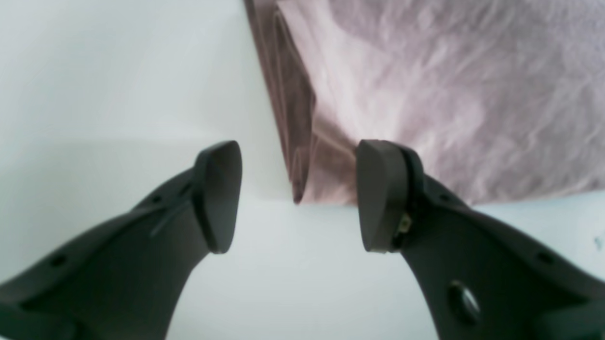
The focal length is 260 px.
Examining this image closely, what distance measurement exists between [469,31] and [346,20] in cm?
7.4

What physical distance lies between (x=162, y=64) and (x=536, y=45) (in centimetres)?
22.6

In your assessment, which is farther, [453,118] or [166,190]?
[453,118]

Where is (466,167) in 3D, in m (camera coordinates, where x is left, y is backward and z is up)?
(-0.105, -0.166, 0.001)

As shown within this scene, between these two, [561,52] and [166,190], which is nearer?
[166,190]

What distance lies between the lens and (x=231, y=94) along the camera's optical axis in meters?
0.163

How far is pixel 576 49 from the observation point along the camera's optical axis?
0.153 meters

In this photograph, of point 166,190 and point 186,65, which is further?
point 186,65

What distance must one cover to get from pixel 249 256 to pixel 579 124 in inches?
9.18

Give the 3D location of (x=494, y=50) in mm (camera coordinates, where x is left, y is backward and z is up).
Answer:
(-115, -154, 71)

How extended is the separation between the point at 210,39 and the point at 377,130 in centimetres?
11.3

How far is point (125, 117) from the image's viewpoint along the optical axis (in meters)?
0.169

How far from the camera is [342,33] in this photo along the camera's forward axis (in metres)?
0.147

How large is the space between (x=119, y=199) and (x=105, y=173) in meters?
0.019

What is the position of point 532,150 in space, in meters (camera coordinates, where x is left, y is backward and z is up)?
(-0.148, -0.165, 0.013)

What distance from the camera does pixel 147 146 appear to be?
0.172 meters

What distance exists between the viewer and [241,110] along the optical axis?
16.4cm

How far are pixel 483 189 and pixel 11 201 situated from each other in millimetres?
324

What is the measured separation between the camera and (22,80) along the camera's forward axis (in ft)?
0.549

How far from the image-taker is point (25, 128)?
0.569 feet

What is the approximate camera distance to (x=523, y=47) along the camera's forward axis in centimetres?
15.4
